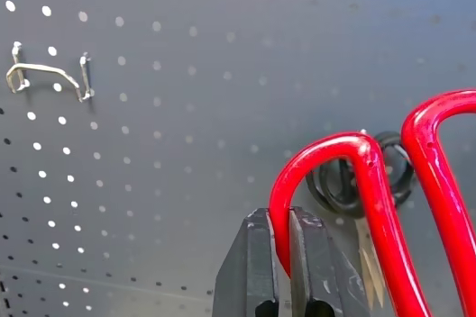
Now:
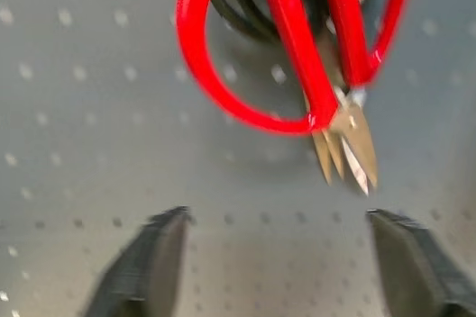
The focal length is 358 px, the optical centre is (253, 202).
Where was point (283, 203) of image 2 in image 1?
hidden
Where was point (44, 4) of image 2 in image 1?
[205, 168]
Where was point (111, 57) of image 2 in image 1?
[234, 197]
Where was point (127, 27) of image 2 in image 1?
[248, 184]
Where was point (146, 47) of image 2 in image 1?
[256, 195]
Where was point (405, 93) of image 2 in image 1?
[418, 244]
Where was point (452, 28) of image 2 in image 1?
hidden
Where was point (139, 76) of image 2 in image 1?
[247, 210]
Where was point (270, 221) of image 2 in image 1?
hidden
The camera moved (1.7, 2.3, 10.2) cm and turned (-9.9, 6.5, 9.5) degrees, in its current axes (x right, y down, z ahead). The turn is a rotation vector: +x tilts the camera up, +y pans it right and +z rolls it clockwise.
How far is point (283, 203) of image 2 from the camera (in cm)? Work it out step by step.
Same point in image 1: hidden, so can't triangulate
Depth ≈ 22.6 cm
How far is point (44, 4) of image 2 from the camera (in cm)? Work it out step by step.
Same point in image 1: (205, 168)
Lens distortion: small
Without the rotation = (205, 168) rotated by (9.9, -6.5, -9.5) degrees = (150, 115)
Shift in y = 115 − 4 = 111 px
Pixels from centre = 115 − 202 = -87 px
Depth = (focal length × move down − pixels from centre × move ahead) / shift = (358 × 2.3 − (-87) × 10.2) / 111 = (823.4 − (-887.4)) / 111 = 1710.8 / 111 = 15.4 cm
